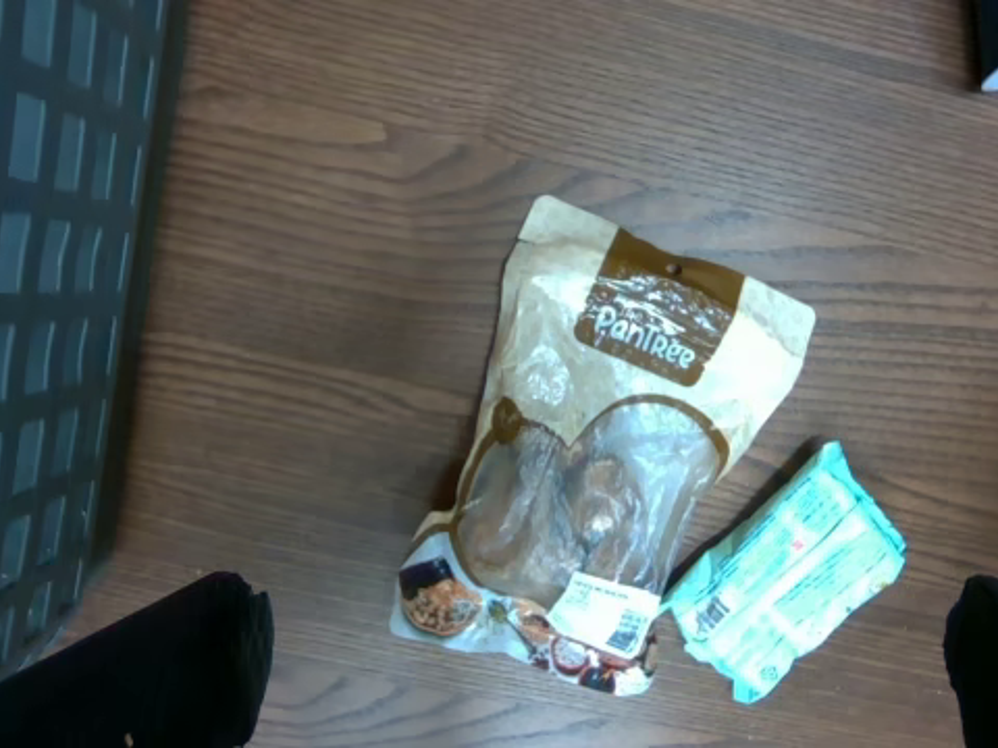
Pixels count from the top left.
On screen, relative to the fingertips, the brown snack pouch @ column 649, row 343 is higher.
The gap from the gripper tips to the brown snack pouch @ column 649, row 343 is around 24 centimeters.
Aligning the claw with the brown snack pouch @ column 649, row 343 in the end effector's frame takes 3 centimeters right and 6 centimeters down.
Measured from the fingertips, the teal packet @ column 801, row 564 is 28 centimeters away.
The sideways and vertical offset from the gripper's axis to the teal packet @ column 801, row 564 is 11 centimeters right and 16 centimeters down.
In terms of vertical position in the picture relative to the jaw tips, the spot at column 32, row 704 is further down.
